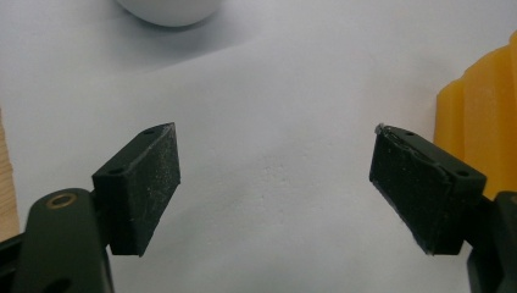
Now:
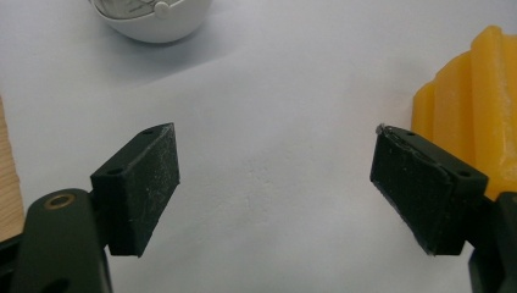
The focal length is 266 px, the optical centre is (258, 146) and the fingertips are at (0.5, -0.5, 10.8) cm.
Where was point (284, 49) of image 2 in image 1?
[302, 40]
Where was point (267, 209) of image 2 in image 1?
[284, 209]
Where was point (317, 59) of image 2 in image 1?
[336, 51]
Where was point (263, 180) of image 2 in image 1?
[280, 177]
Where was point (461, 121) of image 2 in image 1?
[500, 120]
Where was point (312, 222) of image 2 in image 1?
[332, 225]
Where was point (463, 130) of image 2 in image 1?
[504, 129]
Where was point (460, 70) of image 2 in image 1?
[496, 66]
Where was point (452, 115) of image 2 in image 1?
[487, 113]
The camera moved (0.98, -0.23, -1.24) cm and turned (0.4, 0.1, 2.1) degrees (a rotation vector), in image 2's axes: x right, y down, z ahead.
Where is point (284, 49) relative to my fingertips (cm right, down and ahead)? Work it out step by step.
In image 1: (302, 40)
Lens distortion: small
With the camera's turn undone = (302, 40) rotated by (-0.4, -0.1, -2.1) degrees = (298, 41)
Disparity in x = 298 - 284 = 14 px
Pixels from centre = 298 - 258 = 40 px
Depth = (focal length · move right - pixels from centre · move ahead) / disparity = (266 · 0.98 - 40 · (-1.24)) / 14 = (260.68 - (-49.6)) / 14 = 310.28 / 14 = 22.2 cm
Right of the camera = (x - centre x) · depth / focal length = (284 - 258) · 22.2 / 266 = 2.2 cm
Down from the camera = (y - centre y) · depth / focal length = (49 - 146) · 22.2 / 266 = -8.1 cm
Offset = (right, down, depth) - fingertips = (2.2, -8.1, 22.2) - (0.5, -0.5, 10.8) = (1.7, -7.6, 11.4) cm
Is that point where the fingertips would close? no
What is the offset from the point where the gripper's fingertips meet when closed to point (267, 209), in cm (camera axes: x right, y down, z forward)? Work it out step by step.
In image 1: (284, 209)
Lens distortion: small
With the camera's turn undone = (284, 209) rotated by (-0.4, -0.1, -2.1) degrees = (286, 210)
Disparity in x = 286 - 267 = 19 px
Pixels from centre = 286 - 258 = 28 px
Depth = (focal length · move right - pixels from centre · move ahead) / disparity = (266 · 0.98 - 28 · (-1.24)) / 19 = (260.68 - (-34.72)) / 19 = 295.4 / 19 = 15.5 cm
Right of the camera = (x - centre x) · depth / focal length = (267 - 258) · 15.5 / 266 = 0.5 cm
Down from the camera = (y - centre y) · depth / focal length = (209 - 146) · 15.5 / 266 = 3.7 cm
Offset = (right, down, depth) - fingertips = (0.5, 3.7, 15.5) - (0.5, -0.5, 10.8) = (0.0, 4.2, 4.7) cm
Is that point where the fingertips would close? no
